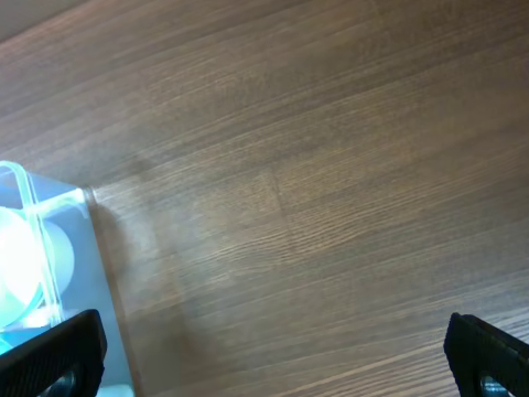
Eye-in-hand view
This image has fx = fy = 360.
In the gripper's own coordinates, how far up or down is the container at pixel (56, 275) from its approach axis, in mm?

Down by 133 millimetres

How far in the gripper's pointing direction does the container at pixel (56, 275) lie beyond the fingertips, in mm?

198 millimetres

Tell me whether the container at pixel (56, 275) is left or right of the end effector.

Left

